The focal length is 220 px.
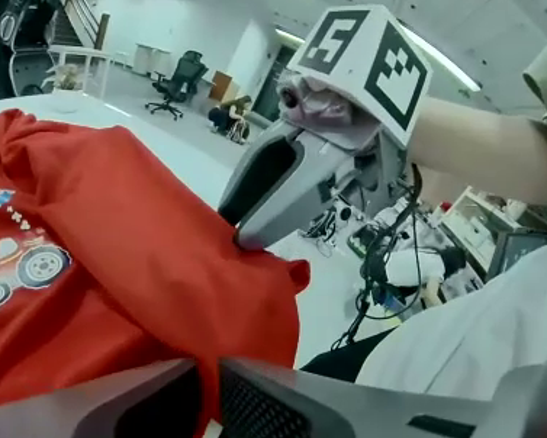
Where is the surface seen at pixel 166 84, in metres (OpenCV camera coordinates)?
(-1.546, -2.190, 2.941)

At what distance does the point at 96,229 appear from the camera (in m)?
0.118

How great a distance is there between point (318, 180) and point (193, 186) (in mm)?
205

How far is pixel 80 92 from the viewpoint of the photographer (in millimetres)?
278

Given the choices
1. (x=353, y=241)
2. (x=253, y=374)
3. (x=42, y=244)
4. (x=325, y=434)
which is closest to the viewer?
(x=325, y=434)

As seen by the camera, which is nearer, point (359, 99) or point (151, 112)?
point (359, 99)

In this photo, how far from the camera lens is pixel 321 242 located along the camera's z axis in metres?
2.350

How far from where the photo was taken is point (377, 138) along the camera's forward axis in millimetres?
142

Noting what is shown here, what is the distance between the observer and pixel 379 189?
18.8 centimetres

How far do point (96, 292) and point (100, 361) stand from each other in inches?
1.91

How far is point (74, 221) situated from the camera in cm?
11.4

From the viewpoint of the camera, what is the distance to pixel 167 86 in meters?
2.920

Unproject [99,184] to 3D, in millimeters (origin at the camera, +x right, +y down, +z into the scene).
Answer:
(-142, -34, 146)

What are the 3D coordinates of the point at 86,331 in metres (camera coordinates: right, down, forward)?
(-0.108, 0.066, 0.087)

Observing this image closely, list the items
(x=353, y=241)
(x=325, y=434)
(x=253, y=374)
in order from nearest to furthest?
(x=325, y=434)
(x=253, y=374)
(x=353, y=241)

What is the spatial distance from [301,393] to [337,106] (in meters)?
0.162

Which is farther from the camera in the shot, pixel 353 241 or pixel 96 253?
pixel 353 241

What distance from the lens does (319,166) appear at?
0.151 metres

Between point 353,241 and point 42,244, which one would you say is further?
point 353,241

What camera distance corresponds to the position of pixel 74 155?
15.0cm

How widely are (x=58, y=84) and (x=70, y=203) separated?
13.15 inches

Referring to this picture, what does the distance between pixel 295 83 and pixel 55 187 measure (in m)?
0.212

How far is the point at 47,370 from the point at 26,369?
12 millimetres
